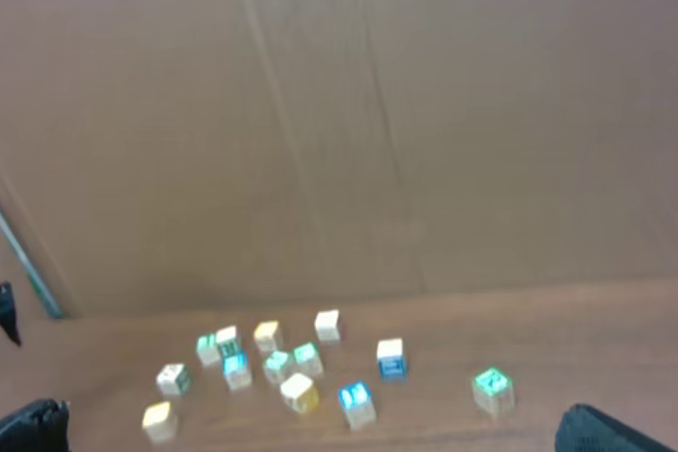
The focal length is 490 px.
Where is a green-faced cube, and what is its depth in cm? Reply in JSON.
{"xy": [491, 383], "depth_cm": 48.2}
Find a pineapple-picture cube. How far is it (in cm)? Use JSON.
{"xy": [298, 391], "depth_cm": 55.7}
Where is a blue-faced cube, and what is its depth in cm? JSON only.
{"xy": [355, 400], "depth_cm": 51.8}
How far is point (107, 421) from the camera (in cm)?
66.2
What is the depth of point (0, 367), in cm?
91.4
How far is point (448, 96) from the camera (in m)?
0.584
